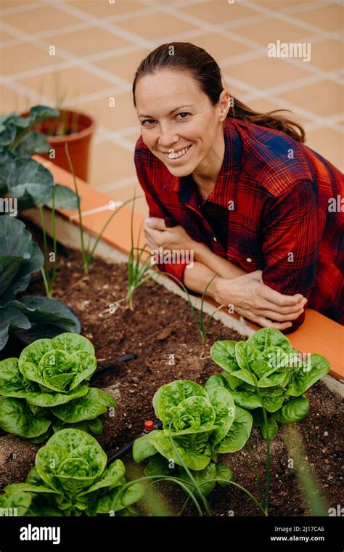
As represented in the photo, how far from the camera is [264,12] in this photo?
6012mm

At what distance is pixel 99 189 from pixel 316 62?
2.03 m

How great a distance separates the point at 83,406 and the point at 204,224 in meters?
0.74

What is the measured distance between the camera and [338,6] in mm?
6066

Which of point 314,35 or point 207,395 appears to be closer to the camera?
point 207,395

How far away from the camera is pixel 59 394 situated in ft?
6.11

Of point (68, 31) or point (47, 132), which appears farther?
point (68, 31)

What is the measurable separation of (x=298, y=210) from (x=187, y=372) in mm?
548

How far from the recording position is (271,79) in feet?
16.4

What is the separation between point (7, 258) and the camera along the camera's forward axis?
2148mm

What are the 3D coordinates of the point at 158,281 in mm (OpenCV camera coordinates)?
(-46, 19, 2652)

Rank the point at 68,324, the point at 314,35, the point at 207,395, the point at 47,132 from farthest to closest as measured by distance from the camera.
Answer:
1. the point at 314,35
2. the point at 47,132
3. the point at 68,324
4. the point at 207,395

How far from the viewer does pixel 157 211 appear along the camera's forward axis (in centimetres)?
253

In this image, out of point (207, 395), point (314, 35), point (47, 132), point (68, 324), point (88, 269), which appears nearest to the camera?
point (207, 395)

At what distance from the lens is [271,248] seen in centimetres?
216

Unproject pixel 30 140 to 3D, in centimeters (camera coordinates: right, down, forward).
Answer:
(-54, -51, 291)

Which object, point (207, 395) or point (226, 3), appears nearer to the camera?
point (207, 395)

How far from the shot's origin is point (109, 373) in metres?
2.25

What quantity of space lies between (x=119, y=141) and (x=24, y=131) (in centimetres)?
166

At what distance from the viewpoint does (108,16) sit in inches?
232

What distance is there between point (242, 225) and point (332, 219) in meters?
0.30

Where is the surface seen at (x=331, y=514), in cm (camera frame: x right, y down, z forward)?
(38, 56, 182)

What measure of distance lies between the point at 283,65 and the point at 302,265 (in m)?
3.38
